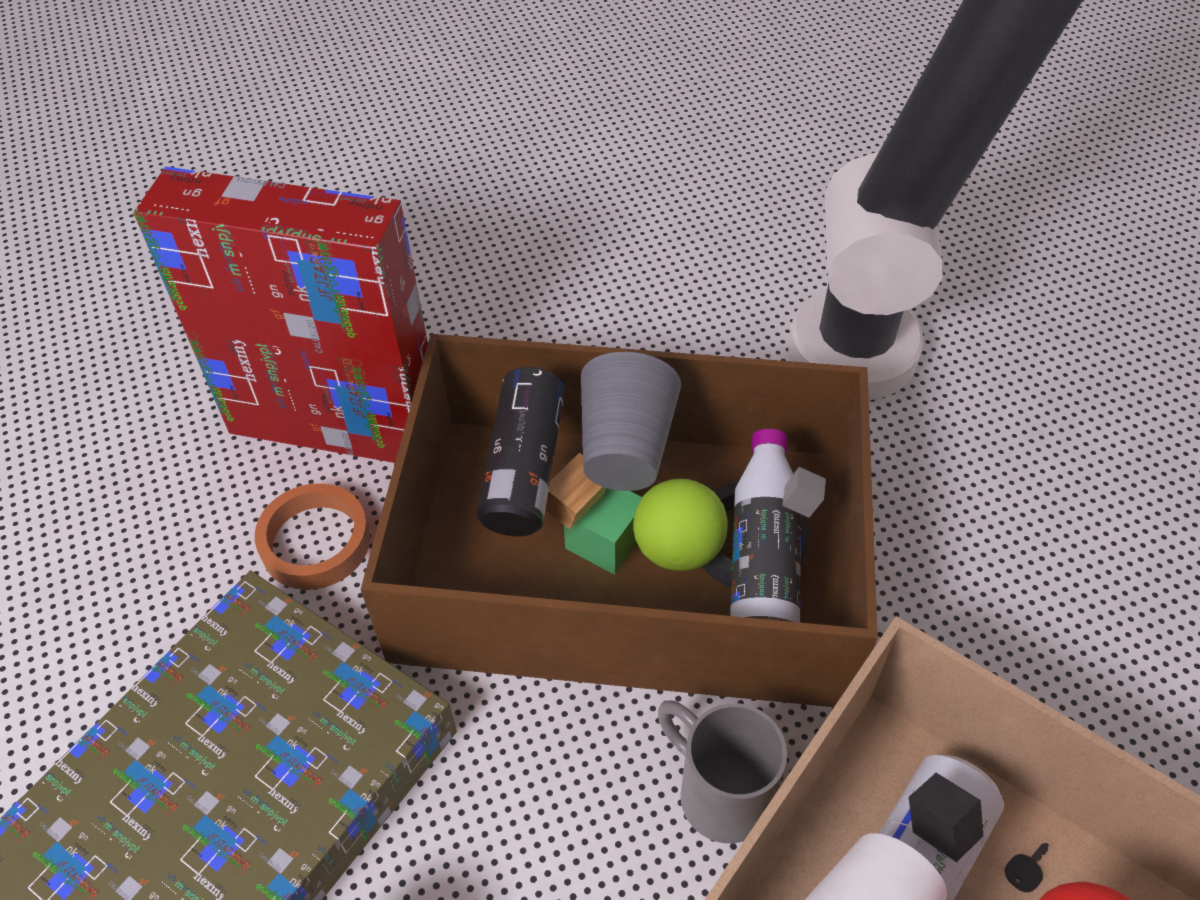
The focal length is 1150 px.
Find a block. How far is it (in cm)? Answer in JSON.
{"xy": [946, 816], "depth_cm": 75.2}
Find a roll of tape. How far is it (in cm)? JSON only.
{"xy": [297, 505], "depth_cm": 103.0}
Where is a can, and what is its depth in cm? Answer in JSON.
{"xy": [521, 452], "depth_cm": 90.6}
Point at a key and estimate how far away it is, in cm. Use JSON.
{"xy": [1026, 870], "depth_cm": 83.4}
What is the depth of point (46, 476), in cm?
106.6
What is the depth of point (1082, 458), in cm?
106.7
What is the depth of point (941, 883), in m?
0.72
